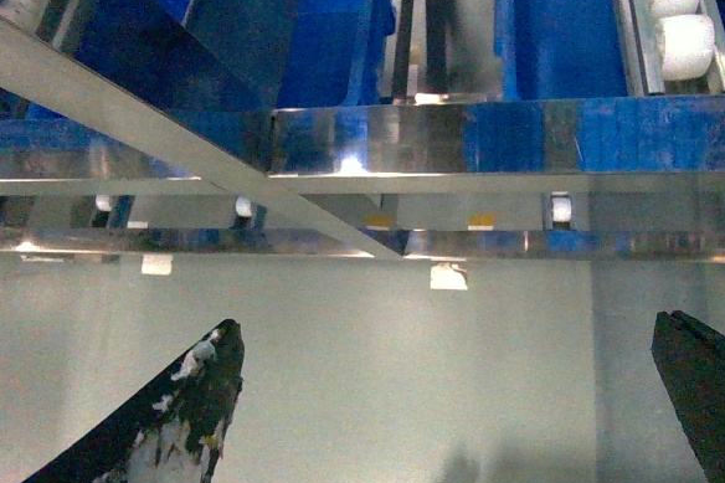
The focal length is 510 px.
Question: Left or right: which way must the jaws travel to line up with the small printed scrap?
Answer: left

